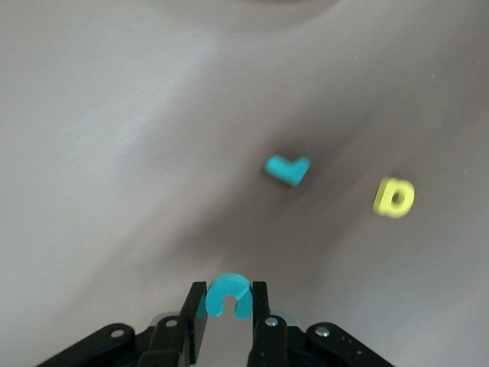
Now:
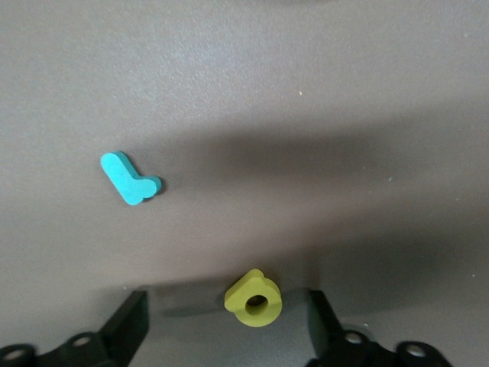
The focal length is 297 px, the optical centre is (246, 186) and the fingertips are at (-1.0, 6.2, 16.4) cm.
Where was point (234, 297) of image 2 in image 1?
[383, 202]
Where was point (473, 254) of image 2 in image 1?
out of view
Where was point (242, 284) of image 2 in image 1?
[383, 191]
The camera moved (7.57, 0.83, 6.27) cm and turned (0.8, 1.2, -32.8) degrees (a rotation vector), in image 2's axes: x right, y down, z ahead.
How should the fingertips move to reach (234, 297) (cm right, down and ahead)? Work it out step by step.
Match in image 1: (383, 202)
Lens distortion: small
Corrected for the turn = (383, 202) rotated by (-0.8, -1.2, 32.8) degrees = (345, 275)
Disparity in x = 345 - 234 = 111 px
Pixels from centre = 345 - 246 = 99 px
Depth = (focal length * move right - pixels from centre * move ahead) / disparity = (297 * 7.57 - 99 * 6.27) / 111 = (2248.29 - 620.73) / 111 = 1627.56 / 111 = 14.7 cm
Right of the camera = (x - centre x) * depth / focal length = (234 - 246) * 14.7 / 297 = -0.6 cm
Down from the camera = (y - centre y) * depth / focal length = (297 - 186) * 14.7 / 297 = 5.5 cm
Offset = (right, down, depth) - fingertips = (-0.6, 5.5, 14.7) - (-1.0, 6.2, 16.4) = (0.4, -0.7, -1.7) cm
Would the fingertips close on that exact spot? yes
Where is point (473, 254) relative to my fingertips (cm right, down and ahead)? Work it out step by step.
Match in image 1: out of view, so can't triangulate
Estimated depth ≈ 14.9 cm
Right of the camera = (x - centre x) * depth / focal length = (473 - 246) * 14.9 / 297 = 11.4 cm
Down from the camera = (y - centre y) * depth / focal length = (254 - 186) * 14.9 / 297 = 3.4 cm
Offset = (right, down, depth) - fingertips = (11.4, 3.4, 14.9) - (-1.0, 6.2, 16.4) = (12.4, -2.8, -1.5) cm
Would the fingertips close on that exact spot? no
